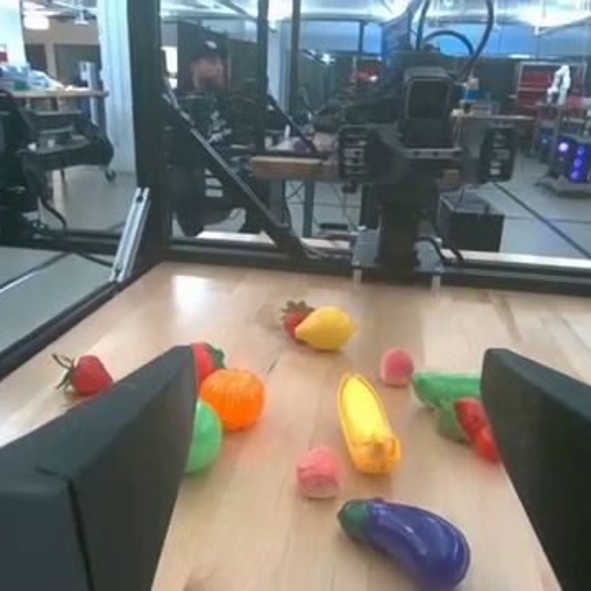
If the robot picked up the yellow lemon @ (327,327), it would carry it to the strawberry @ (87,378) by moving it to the left in the frame.
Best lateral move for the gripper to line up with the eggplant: right.
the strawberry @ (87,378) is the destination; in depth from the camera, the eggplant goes farther
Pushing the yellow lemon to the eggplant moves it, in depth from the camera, closer
